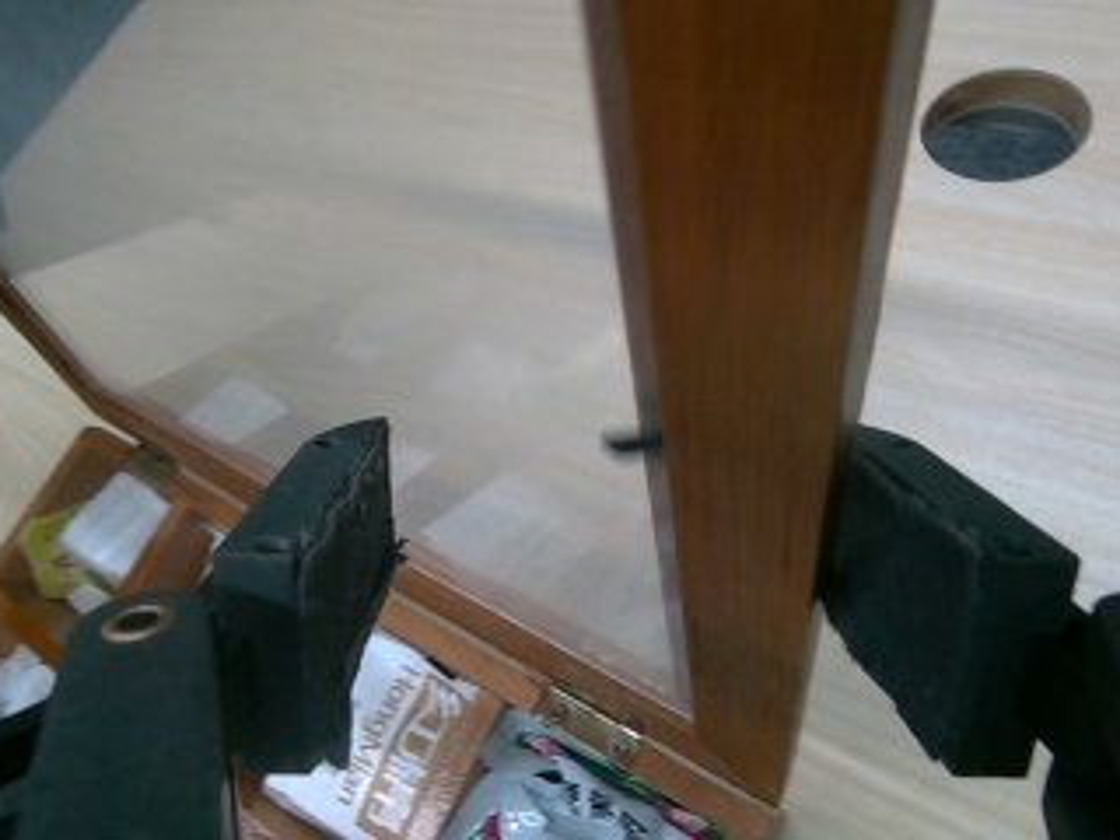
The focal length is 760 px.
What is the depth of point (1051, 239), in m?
0.235
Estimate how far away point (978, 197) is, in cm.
24.9
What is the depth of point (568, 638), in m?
0.176
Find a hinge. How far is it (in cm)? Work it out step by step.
Position in the image: (603, 729)
Opposite edges: (544, 700), (637, 749)
Size in pixels = √((637 − 544)² + (749 − 700)²) = 105 px
Physical size ≈ 2.3 cm
Depth = focal length × physical size / size in pixels = 760 × 2.3 / 105 = 16.6 cm
